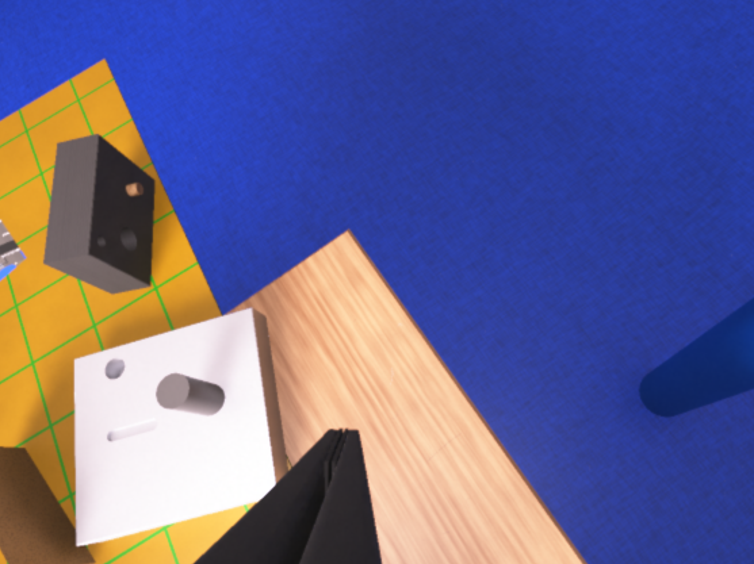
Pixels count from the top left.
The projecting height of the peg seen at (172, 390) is 34 millimetres.
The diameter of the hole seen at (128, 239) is 15 millimetres.
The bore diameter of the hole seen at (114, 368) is 13 millimetres.
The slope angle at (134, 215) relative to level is 90°.
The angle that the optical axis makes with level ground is 66°.
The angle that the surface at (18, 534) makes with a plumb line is 0°.
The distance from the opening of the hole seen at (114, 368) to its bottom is 13 millimetres.
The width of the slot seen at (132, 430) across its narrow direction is 6 millimetres.
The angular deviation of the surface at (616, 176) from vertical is 90°.
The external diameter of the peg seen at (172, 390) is 17 millimetres.
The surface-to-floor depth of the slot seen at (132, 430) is 3 millimetres.
